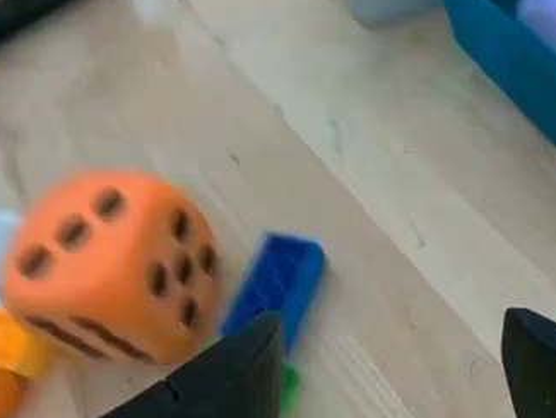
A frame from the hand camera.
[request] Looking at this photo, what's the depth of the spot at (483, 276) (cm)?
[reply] It's roughly 27.1 cm from the lens.
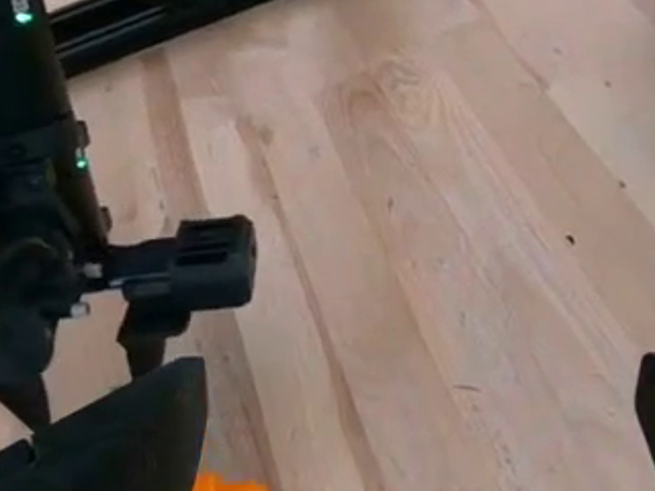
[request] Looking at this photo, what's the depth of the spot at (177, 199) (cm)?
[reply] It's roughly 45.2 cm from the lens.
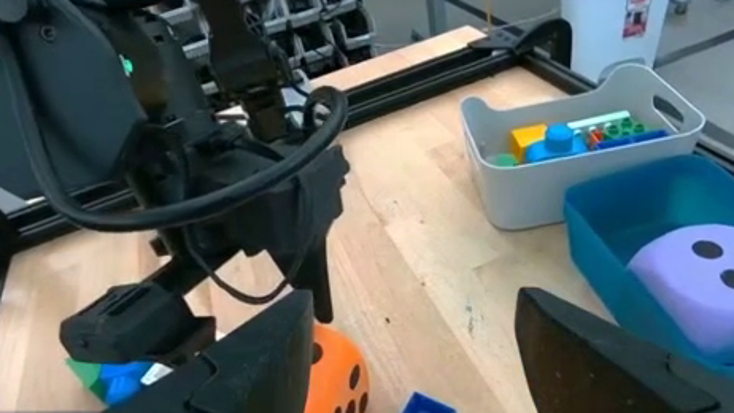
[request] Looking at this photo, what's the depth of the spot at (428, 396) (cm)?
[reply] It's roughly 37.7 cm from the lens.
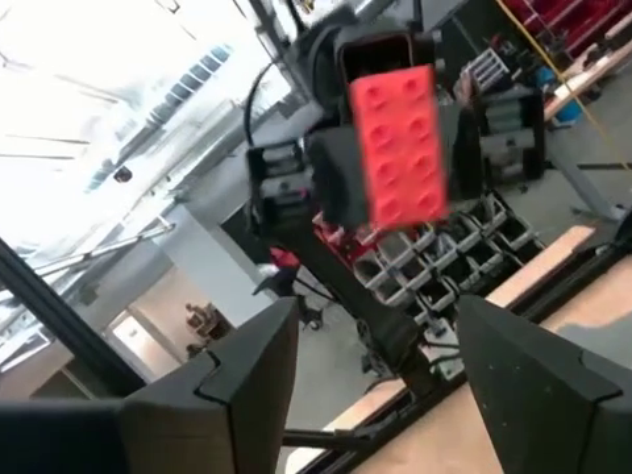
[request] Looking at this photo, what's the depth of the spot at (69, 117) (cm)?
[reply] It's roughly 358.9 cm from the lens.
